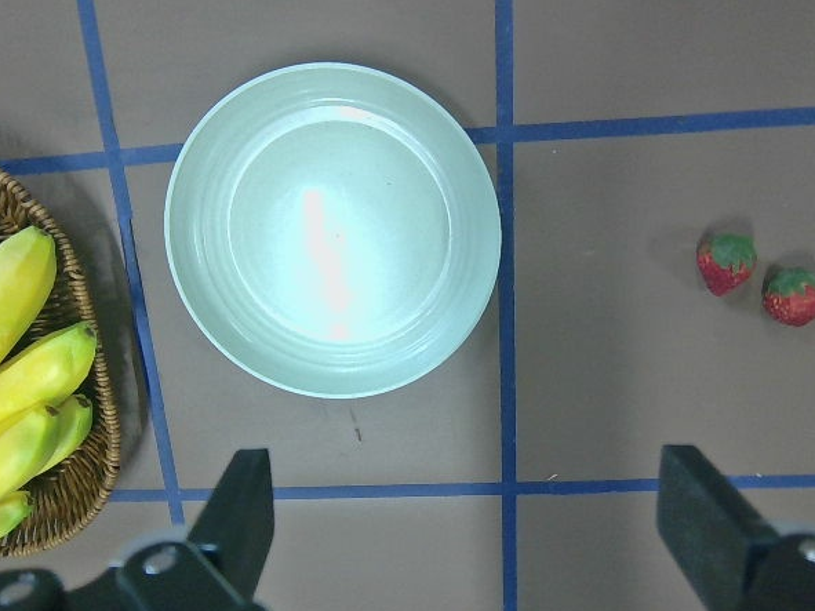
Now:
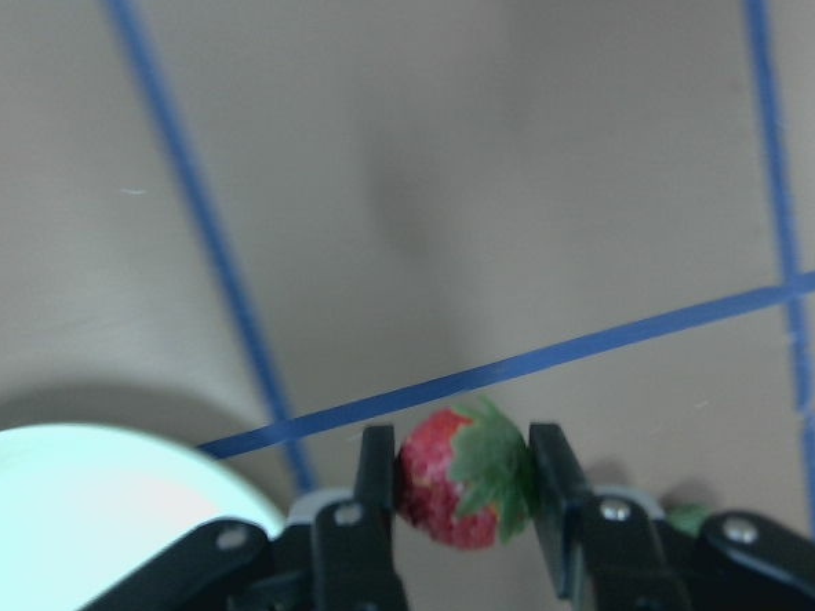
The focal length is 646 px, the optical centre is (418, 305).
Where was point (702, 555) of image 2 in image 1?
on the gripper
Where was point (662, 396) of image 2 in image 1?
[798, 179]
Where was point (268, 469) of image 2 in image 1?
[485, 162]
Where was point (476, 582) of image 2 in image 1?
[611, 301]
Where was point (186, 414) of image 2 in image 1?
[440, 101]
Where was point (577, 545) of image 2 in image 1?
on the gripper
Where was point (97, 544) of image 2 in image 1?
[350, 185]
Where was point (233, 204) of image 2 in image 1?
out of view
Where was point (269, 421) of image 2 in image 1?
[497, 122]
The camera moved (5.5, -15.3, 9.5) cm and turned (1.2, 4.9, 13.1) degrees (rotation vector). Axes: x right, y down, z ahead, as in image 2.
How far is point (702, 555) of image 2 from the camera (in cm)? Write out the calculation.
Same point in image 1: it moves with the camera, so can't triangulate
Depth by eye ≈ 10.4 cm
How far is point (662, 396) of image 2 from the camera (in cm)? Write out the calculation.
Same point in image 1: (798, 179)
Lens distortion: small
Corrected for the turn = (798, 179) rotated by (-1.2, -4.9, -13.1) degrees = (691, 125)
Parallax in y = 125 − 396 = -271 px
Pixels from centre = 125 − 305 = -180 px
Depth = (focal length × move down − pixels from centre × move ahead) / parallax = (646 × (-15.3) − (-180) × 9.5) / (-271) = (-9883.8 − (-1710)) / (-271) = -8173.8 / (-271) = 30.2 cm
